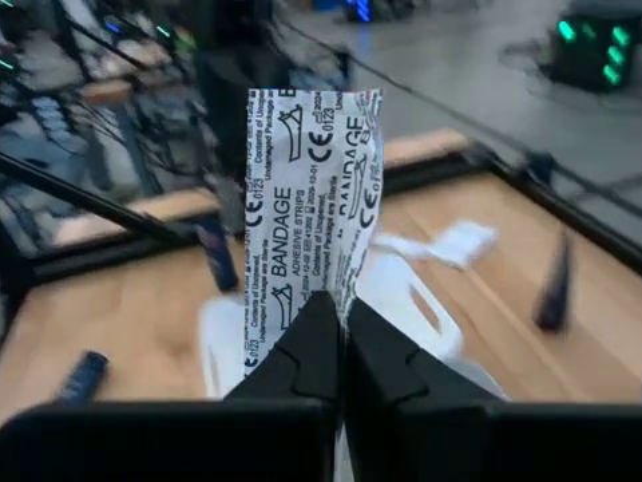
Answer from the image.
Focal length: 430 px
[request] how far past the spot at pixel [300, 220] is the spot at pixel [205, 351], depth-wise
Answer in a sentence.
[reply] The additional distance from the camera to the spot at pixel [205, 351], beyond the spot at pixel [300, 220], is 26 centimetres.
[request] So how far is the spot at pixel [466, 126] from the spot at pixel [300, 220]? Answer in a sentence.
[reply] Going straight from the spot at pixel [466, 126] to the spot at pixel [300, 220] covers 309 centimetres.
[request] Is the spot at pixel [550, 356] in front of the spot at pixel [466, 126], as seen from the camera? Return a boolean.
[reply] True
